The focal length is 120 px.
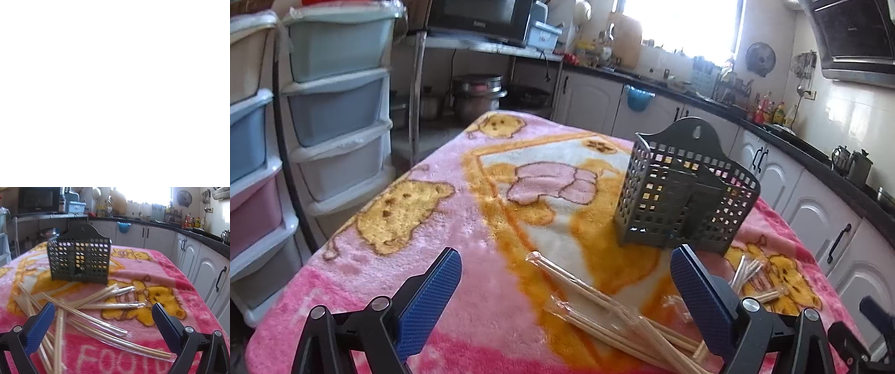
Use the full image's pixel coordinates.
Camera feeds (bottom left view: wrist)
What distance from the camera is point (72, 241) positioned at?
346 mm

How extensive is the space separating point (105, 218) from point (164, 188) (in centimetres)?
132.6

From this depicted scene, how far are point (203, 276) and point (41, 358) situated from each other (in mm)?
824

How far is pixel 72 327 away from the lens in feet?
0.657

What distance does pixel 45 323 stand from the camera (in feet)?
0.274

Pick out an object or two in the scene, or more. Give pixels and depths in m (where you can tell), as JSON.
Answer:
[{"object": "dark counter", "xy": [223, 248]}, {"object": "dark grey perforated utensil holder", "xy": [79, 257], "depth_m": 0.308}, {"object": "pink blanket-covered table", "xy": [169, 279], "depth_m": 0.376}]

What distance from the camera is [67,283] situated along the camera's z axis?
330 millimetres

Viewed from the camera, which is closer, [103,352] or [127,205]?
[103,352]

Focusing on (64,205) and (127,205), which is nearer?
(64,205)

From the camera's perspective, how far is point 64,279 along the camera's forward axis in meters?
0.337

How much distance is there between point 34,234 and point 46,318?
58.20 inches

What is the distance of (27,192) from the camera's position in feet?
1.789

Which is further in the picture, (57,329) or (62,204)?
(62,204)

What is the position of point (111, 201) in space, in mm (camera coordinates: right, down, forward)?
(-28, -1328, 1704)

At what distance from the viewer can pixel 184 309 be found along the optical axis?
0.270 m

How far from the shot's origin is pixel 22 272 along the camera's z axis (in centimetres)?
34.5

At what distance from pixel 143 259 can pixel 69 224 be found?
5.278ft

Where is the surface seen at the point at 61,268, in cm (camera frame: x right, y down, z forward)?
(-15.3, -3.4, 31.7)
